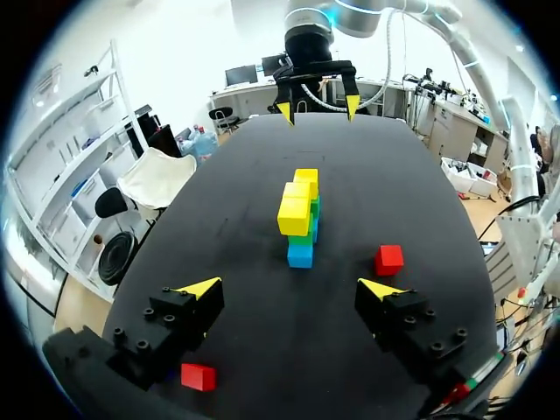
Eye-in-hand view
- The yellow cube located at (294, 213) width?
- 3.4 cm
- What's the length of the vector from the yellow cube located at (294, 213) to the green cube located at (292, 240)?
- 4.8 cm
- Between the yellow cube located at (294, 213) and the green cube located at (292, 240), which is further from where the shot was taken?
- the green cube
- Need depth of the red cube located at (389, 262) from the camera.
- 20.0 cm
